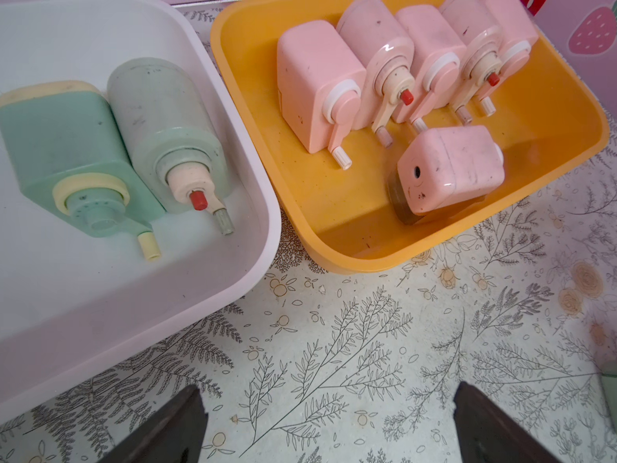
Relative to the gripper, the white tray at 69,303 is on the left.
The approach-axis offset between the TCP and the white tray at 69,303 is 9.2 cm.
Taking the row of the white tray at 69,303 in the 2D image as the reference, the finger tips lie below it.
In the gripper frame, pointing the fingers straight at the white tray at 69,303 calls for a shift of 19.5 cm left and 3.6 cm down.
